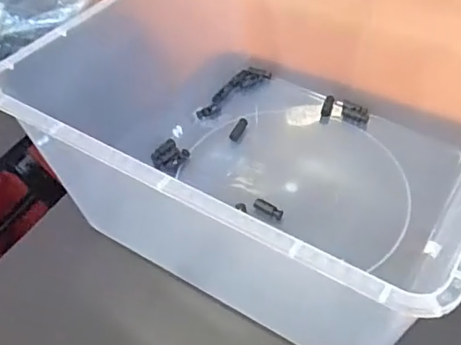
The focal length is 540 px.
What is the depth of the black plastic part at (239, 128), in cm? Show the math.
Opposite edges: (246, 119), (231, 141)
True size ~ 2.5 cm
Apparent size = sqrt((246 - 231)**2 + (141 - 119)**2) = 27 px
Distance = focal length * true size / apparent size = 540 * 2.5 / 27 = 50.0 cm
